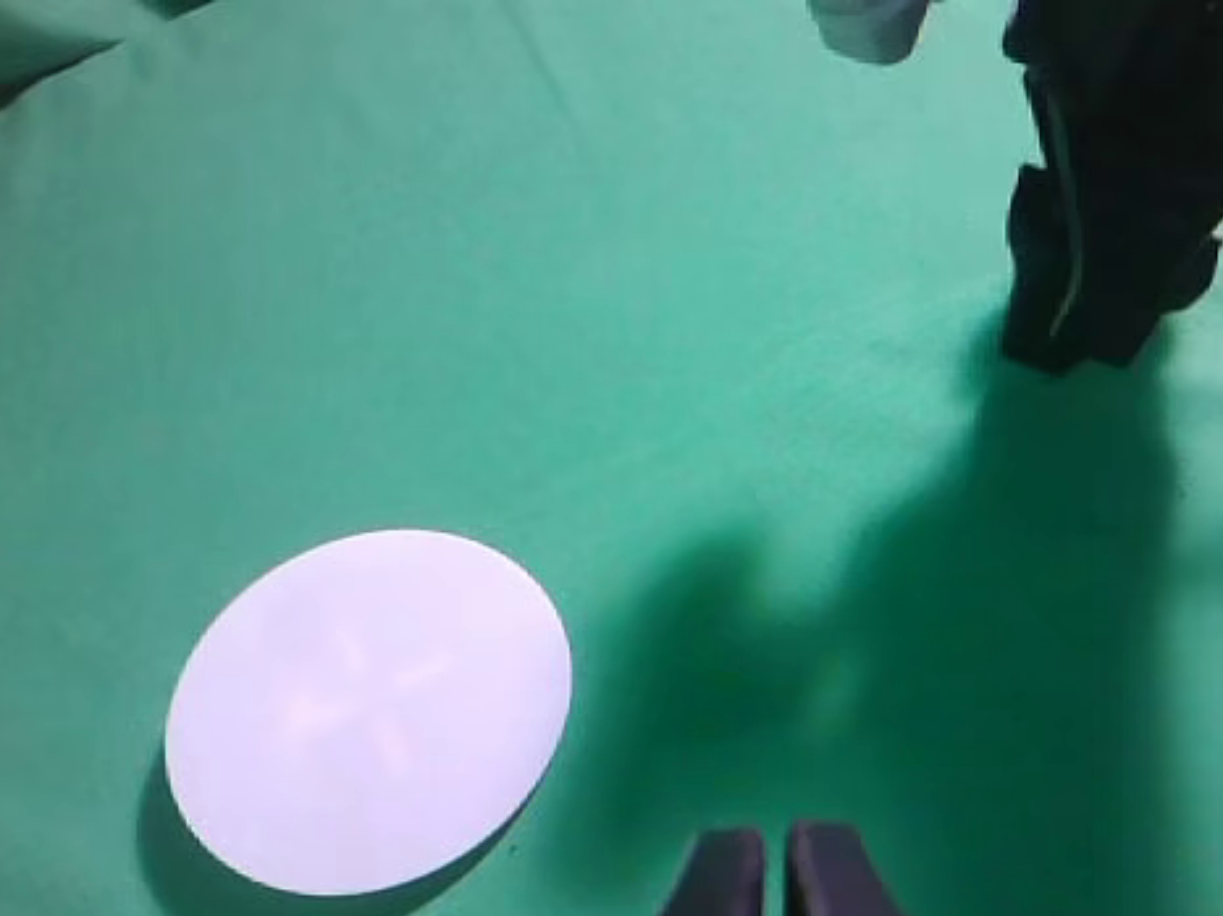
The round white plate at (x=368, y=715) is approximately 12 centimetres in width.
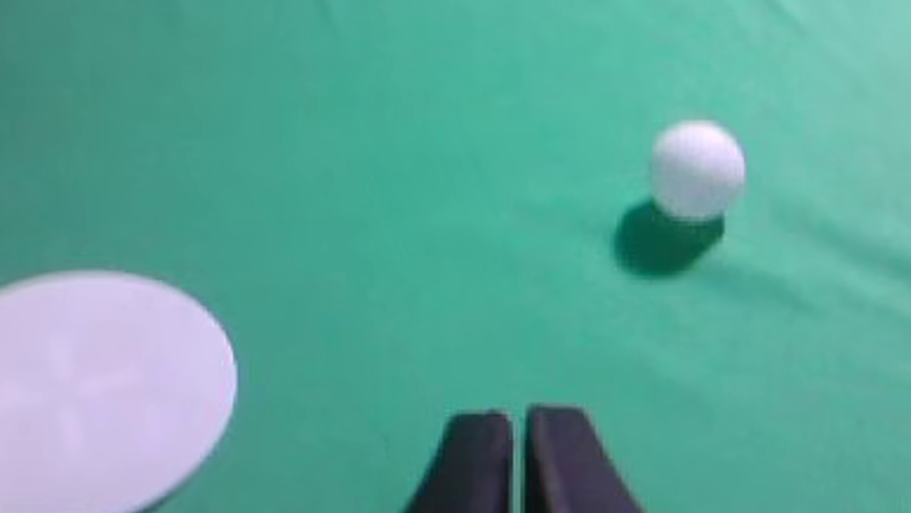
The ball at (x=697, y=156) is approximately 4 centimetres in width.
